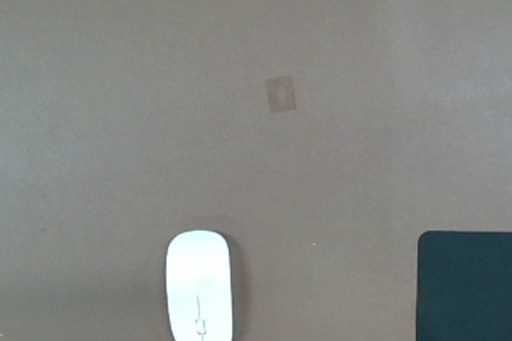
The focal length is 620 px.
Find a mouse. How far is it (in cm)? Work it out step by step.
Position in the image: (202, 292)
Opposite edges: (167, 293), (232, 290)
Size in pixels = √((232 − 167)² + (293 − 290)²) = 65 px
Physical size ≈ 6.0 cm
Depth = focal length × physical size ÷ size in pixels = 620 × 6.0 ÷ 65 = 57.2 cm
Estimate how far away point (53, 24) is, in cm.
54.4
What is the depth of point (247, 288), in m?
0.578
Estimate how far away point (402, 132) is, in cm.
55.5
